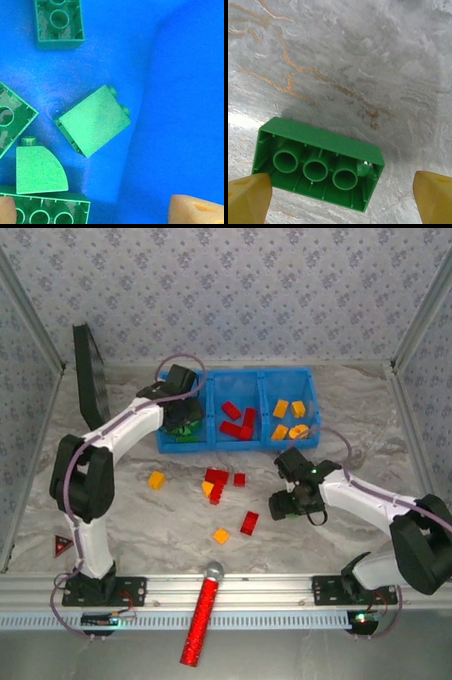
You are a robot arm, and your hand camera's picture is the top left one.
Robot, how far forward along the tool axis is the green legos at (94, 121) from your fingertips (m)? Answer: About 0.07 metres.
